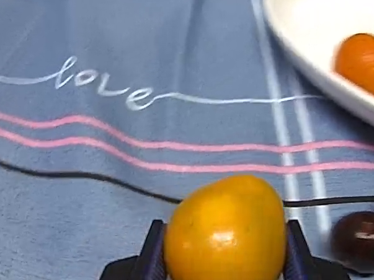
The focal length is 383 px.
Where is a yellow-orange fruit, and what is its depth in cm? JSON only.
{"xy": [224, 242], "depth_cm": 9.6}
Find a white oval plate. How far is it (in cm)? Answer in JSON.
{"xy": [322, 0], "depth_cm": 30.8}
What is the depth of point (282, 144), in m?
0.20
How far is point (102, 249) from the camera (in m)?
0.15
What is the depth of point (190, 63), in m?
0.25
